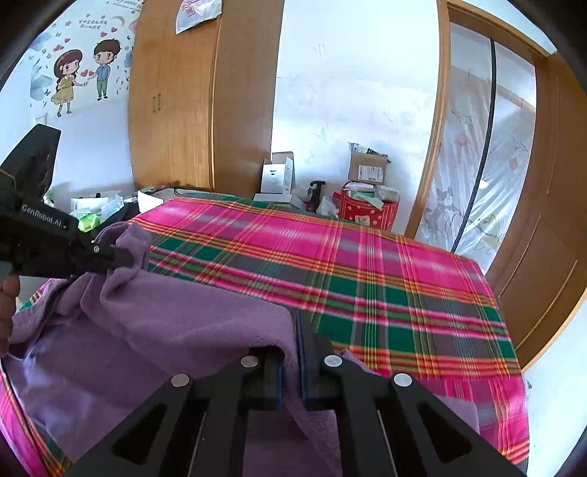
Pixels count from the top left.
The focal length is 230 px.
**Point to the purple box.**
no purple box in this image

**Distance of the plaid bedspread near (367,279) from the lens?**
0.315m

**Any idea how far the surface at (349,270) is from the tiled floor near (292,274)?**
not found

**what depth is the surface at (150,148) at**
1.024m

